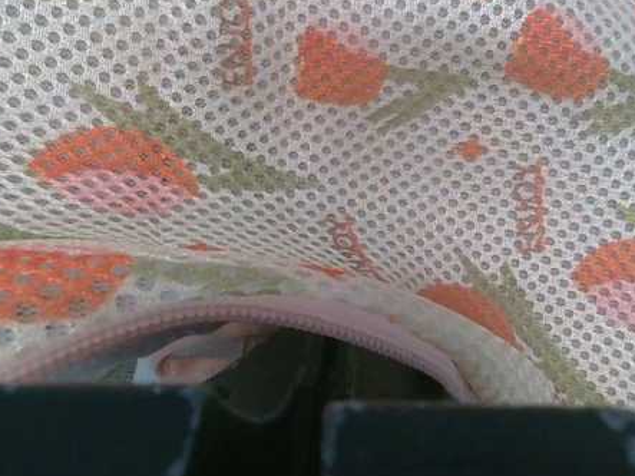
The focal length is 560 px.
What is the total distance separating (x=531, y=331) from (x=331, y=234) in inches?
1.99

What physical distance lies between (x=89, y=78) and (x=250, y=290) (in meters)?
0.05

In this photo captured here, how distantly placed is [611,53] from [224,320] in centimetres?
10.5

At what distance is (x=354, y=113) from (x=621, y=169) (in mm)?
64

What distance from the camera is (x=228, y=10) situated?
118mm

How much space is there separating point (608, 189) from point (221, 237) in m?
0.09

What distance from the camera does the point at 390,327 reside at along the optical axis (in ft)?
0.34

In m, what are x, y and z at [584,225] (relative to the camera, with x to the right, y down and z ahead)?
(0.063, -0.003, 0.127)

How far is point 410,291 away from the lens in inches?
4.87

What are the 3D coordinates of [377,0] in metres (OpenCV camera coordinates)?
(0.013, -0.052, 0.121)

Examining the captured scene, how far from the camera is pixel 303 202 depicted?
12.6 centimetres

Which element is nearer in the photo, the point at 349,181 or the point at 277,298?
the point at 277,298

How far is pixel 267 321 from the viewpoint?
105 mm

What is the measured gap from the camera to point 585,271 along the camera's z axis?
12.7 centimetres

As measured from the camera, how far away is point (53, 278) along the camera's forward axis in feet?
0.34

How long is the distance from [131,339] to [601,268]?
0.10 metres

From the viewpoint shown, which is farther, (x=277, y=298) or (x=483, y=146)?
(x=483, y=146)

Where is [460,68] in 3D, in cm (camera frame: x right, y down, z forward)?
(3.2, -3.8, 12.3)

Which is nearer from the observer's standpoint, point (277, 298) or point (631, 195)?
point (277, 298)

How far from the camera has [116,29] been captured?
0.376ft

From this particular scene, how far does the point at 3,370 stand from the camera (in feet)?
0.31
